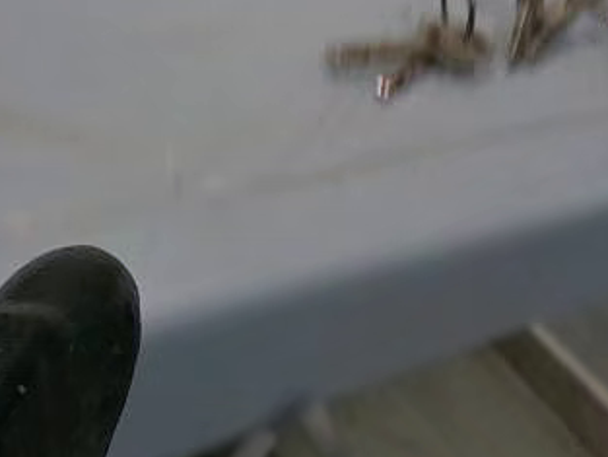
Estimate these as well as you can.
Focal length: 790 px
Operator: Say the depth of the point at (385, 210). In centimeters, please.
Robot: 17.6 cm
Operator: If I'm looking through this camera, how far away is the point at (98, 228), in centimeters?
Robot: 15.4 cm
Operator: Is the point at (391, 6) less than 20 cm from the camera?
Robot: no
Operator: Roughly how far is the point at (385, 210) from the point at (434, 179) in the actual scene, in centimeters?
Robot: 2.0 cm
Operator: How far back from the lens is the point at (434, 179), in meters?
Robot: 0.189 m
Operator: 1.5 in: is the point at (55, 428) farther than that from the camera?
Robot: yes
